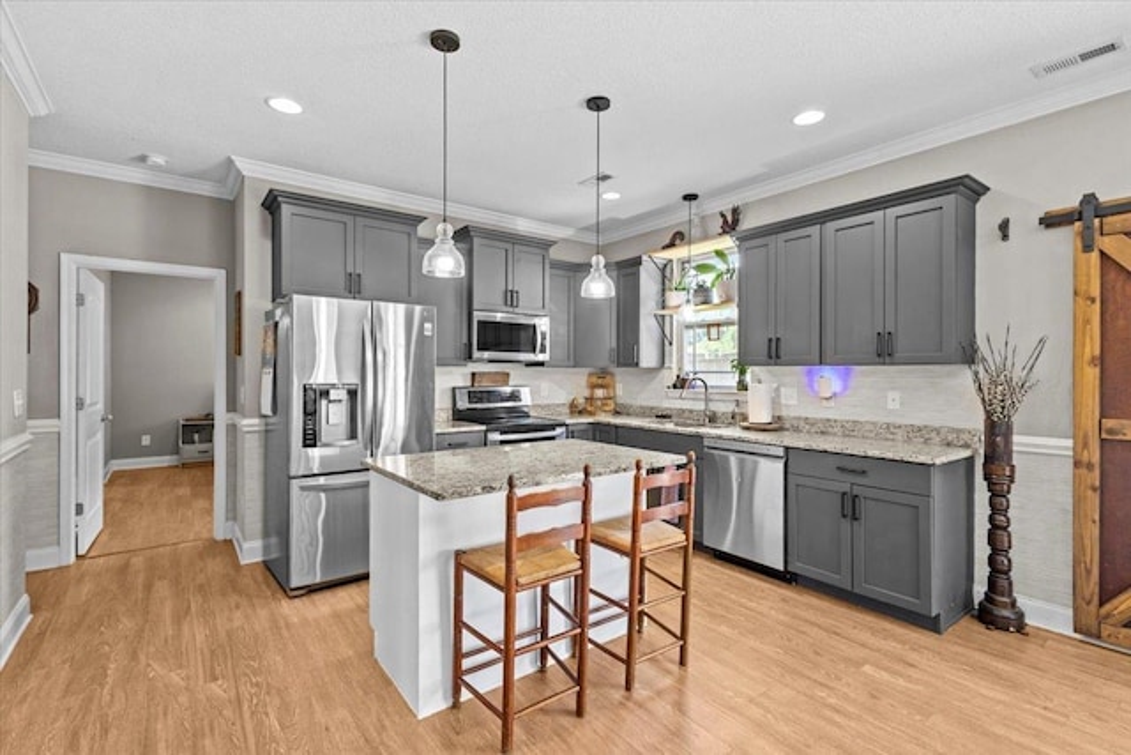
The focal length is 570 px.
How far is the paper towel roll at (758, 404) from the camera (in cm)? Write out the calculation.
Edge pixels: (760, 382), (760, 424)
Physical span: about 30.3 cm
Span in pixels = 424 - 382 = 42 px
Depth = focal length * physical span / span in pixels = 570 * 30.3 / 42 = 411.2 cm
